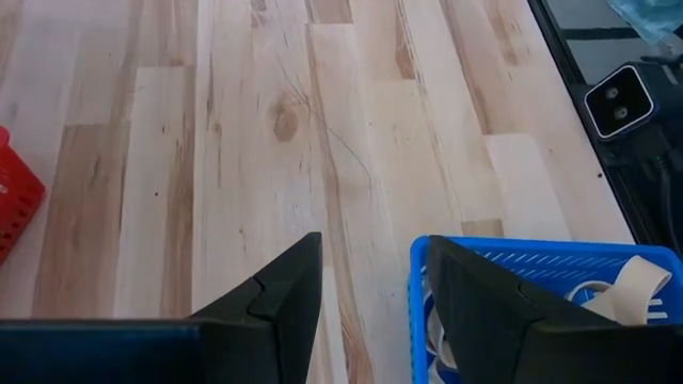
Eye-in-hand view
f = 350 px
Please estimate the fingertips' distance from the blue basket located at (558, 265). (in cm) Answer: 14.7 centimeters
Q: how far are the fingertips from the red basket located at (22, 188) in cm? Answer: 21.7 centimeters
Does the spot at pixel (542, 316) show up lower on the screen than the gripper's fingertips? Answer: yes
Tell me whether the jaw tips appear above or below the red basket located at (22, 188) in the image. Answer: below
